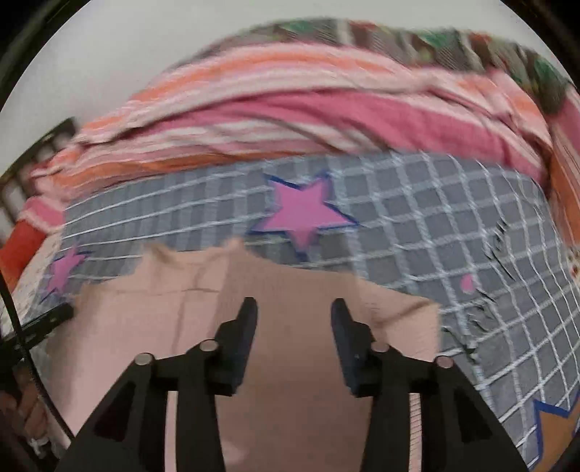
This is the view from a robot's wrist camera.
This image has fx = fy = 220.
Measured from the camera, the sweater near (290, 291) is 18.8 centimeters away.
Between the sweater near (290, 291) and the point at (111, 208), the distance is 38.9 centimeters.
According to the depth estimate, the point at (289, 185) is 27.5 centimeters from the camera.
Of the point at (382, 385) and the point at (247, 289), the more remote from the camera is the point at (247, 289).
